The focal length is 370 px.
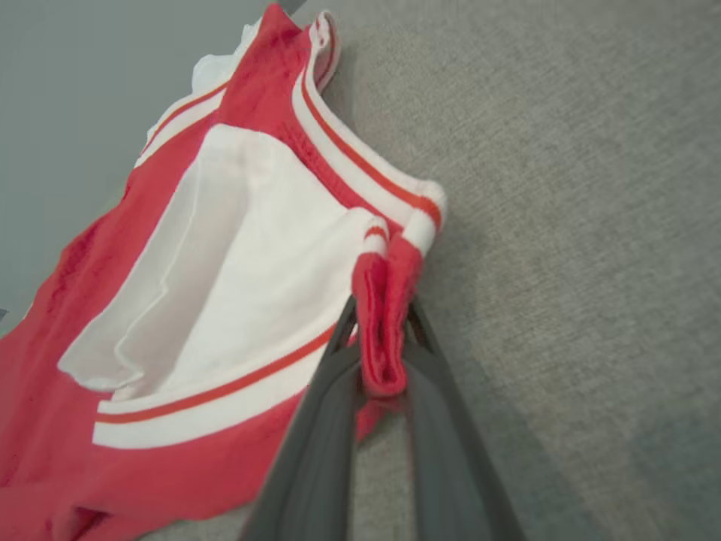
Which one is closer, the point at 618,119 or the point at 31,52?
the point at 618,119

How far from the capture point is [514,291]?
9.6cm

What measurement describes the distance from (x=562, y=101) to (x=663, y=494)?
0.100 m

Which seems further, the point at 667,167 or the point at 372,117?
the point at 372,117

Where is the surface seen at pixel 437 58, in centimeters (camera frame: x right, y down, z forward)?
(3.0, -8.2, 14.0)

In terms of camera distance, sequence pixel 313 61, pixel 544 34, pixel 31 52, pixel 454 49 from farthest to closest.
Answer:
pixel 31 52, pixel 313 61, pixel 454 49, pixel 544 34

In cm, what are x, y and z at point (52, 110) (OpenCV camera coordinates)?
(-45.3, -23.5, 53.1)

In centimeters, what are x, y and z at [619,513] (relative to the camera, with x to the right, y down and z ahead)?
(5.3, 5.0, 7.2)

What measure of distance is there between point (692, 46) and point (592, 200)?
50 mm

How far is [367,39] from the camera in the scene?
172 millimetres

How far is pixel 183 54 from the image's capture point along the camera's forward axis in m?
0.512

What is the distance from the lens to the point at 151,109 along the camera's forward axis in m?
0.562

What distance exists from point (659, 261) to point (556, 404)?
1.56 inches

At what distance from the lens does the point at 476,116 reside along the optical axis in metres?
0.120

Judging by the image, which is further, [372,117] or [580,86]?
[372,117]

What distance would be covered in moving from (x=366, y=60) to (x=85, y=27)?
1.688 feet

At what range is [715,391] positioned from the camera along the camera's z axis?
6.9 centimetres

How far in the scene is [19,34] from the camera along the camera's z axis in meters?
0.450

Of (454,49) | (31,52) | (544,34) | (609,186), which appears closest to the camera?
(609,186)

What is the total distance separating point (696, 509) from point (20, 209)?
0.893 m

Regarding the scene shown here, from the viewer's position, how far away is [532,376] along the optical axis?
0.088 metres

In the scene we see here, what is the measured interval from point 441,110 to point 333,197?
4.9 centimetres

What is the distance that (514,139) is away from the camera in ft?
0.359
